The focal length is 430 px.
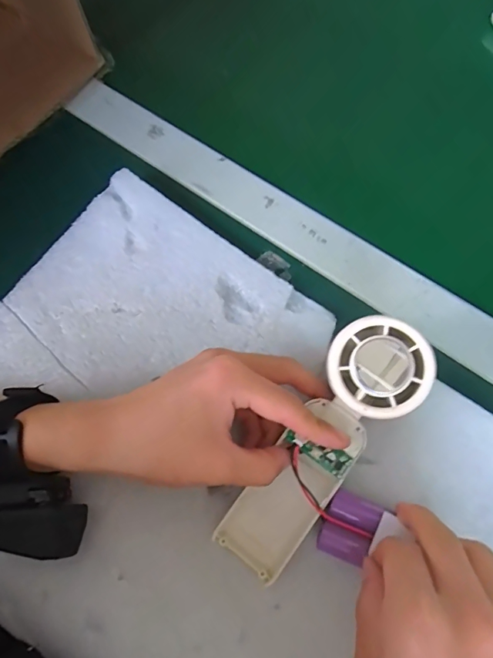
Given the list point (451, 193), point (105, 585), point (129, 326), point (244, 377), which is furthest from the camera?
point (451, 193)

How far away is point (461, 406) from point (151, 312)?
217mm

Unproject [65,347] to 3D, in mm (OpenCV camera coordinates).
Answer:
(-130, 13, 311)

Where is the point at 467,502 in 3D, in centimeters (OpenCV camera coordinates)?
(13.1, 10.3, 25.8)

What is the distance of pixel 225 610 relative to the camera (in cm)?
25.1

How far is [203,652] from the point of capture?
243 mm

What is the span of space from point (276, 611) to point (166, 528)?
0.08 metres

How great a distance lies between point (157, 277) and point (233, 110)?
1.572 ft

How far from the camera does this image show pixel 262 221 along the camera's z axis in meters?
0.35

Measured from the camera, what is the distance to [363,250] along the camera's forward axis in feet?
1.06

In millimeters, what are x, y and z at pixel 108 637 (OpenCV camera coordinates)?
(-78, 174, 245)

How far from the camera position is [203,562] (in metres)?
0.26

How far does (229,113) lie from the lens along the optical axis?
69.0 cm

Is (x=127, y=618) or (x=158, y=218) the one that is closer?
(x=127, y=618)

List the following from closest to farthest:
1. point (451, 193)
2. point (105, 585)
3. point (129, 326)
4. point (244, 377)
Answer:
point (244, 377) < point (105, 585) < point (129, 326) < point (451, 193)

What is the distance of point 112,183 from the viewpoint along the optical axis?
33.8 centimetres

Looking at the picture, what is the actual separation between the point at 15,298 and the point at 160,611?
235mm

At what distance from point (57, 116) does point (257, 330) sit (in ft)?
0.88

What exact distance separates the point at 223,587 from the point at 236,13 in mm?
642

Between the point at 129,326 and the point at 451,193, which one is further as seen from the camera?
the point at 451,193

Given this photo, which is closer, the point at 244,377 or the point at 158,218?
the point at 244,377

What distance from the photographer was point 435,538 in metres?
0.20

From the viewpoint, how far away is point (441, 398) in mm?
274
